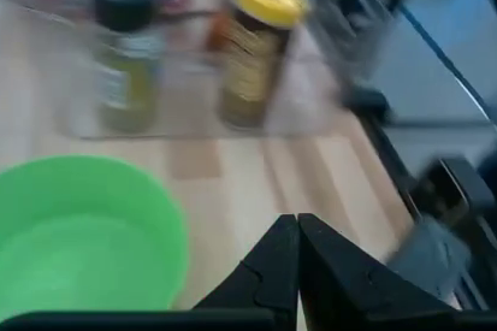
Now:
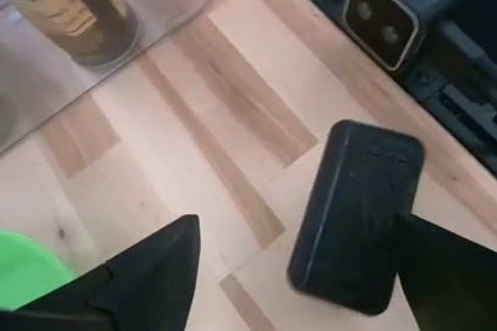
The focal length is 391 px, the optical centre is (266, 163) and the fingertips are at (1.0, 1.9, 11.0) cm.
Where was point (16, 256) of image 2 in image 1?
[127, 208]
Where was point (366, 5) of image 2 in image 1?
[432, 185]
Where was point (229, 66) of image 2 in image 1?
[316, 176]
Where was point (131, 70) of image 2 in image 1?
[252, 141]
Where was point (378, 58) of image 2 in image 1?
[422, 220]
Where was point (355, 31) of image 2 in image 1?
[413, 198]
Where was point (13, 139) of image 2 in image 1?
[147, 133]
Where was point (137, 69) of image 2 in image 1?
[256, 142]
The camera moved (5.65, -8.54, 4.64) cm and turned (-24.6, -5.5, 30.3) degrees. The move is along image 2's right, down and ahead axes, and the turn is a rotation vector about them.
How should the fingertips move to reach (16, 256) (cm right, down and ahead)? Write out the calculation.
In image 1: (127, 208)
Lens distortion: small
Corrected for the turn = (127, 208) rotated by (24.6, 5.5, -30.3) degrees = (163, 100)
Parallax in y = 100 - 256 = -156 px
Pixels from centre = 100 - 163 = -63 px
Depth = (focal length * move down - pixels from centre * move ahead) / parallax = (391 * (-8.54) - (-63) * 4.64) / (-156) = (-3339.14 - (-292.32)) / (-156) = -3046.82 / (-156) = 19.5 cm
Right of the camera ≈ -12.6 cm
Down from the camera ≈ 4.7 cm
Offset = (right, down, depth) - fingertips = (-12.6, 4.7, 19.5) - (1.0, 1.9, 11.0) = (-13.6, 2.8, 8.5) cm
Between the fingers? no
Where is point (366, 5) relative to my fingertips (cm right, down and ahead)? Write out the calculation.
In image 1: (432, 185)
Lens distortion: small
Corrected for the turn = (432, 185) rotated by (24.6, 5.5, -30.3) degrees = (439, -104)
Parallax in y = -104 - 5 = -109 px
Pixels from centre = -104 - 163 = -267 px
Depth = (focal length * move down - pixels from centre * move ahead) / parallax = (391 * (-8.54) - (-267) * 4.64) / (-109) = (-3339.14 - (-1238.88)) / (-109) = -2100.26 / (-109) = 19.3 cm
Right of the camera = (x - centre x) * depth / focal length = (366 - 266) * 19.3 / 391 = 4.9 cm
Down from the camera = (y - centre y) * depth / focal length = (5 - 163) * 19.3 / 391 = -7.8 cm
Offset = (right, down, depth) - fingertips = (4.9, -7.8, 19.3) - (1.0, 1.9, 11.0) = (3.9, -9.7, 8.3) cm
Between the fingers? no
